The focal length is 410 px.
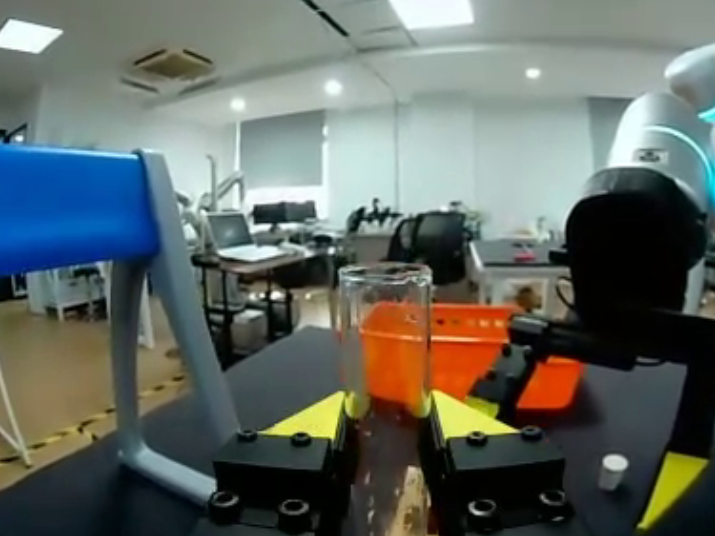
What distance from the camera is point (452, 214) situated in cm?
336.5

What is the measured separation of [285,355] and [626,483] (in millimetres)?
502

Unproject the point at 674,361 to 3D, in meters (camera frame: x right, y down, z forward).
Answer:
(0.160, 0.051, 0.157)

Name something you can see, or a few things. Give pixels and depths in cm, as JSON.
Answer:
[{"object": "test tube", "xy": [386, 418], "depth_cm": 9.7}]

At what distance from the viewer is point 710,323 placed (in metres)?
0.143

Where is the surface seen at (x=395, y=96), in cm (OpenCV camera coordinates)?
(47.8, -223.5, 493.7)

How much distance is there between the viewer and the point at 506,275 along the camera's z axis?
1.642 meters

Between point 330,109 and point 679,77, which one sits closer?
point 679,77

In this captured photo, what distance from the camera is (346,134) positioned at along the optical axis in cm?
544.9

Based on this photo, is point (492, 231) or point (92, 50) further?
point (492, 231)

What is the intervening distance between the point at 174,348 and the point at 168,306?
282.5 cm

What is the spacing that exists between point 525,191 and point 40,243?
17.088 feet

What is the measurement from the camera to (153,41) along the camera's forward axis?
2.908 metres

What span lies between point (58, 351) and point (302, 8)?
10.927ft

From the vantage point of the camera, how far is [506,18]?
9.032 feet

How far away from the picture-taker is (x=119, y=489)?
0.878 ft

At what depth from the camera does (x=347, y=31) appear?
318.9 centimetres

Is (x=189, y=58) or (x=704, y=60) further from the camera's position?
(x=189, y=58)
